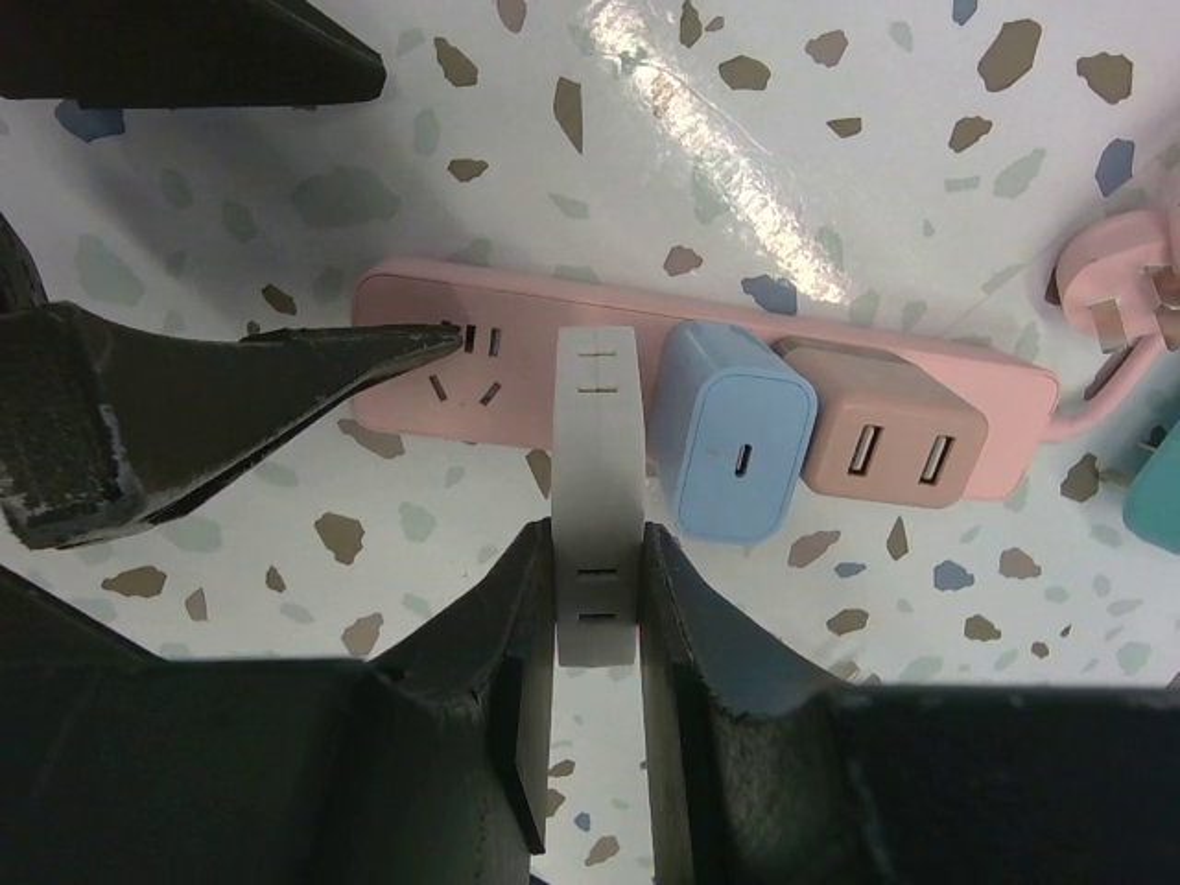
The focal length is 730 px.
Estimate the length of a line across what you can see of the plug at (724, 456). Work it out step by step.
Real size ~ 5.0 cm
Endpoints: (709, 539), (748, 332)
Apparent size = sqrt((748 - 709)**2 + (539 - 332)**2) = 211 px
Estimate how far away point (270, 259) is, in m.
0.198
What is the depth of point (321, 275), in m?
0.201
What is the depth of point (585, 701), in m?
0.279
